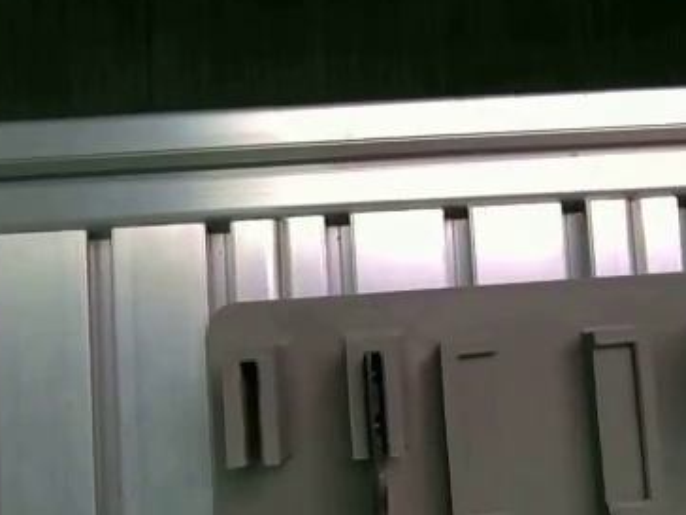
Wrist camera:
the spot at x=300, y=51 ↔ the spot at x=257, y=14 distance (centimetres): 8
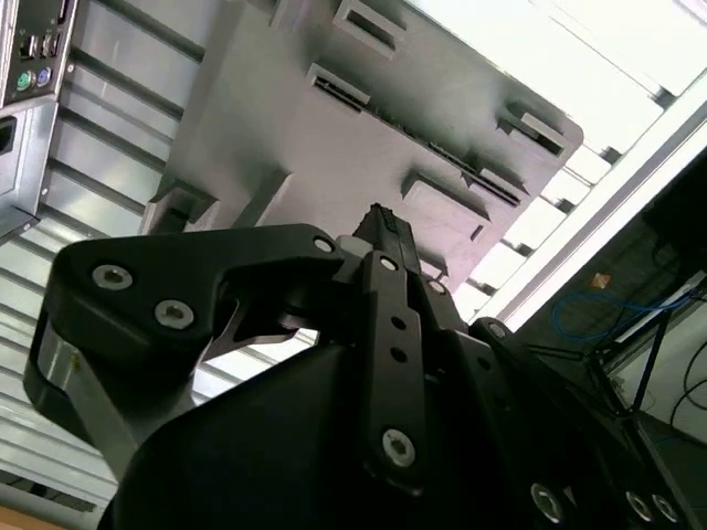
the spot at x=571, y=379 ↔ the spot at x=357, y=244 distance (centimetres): 140
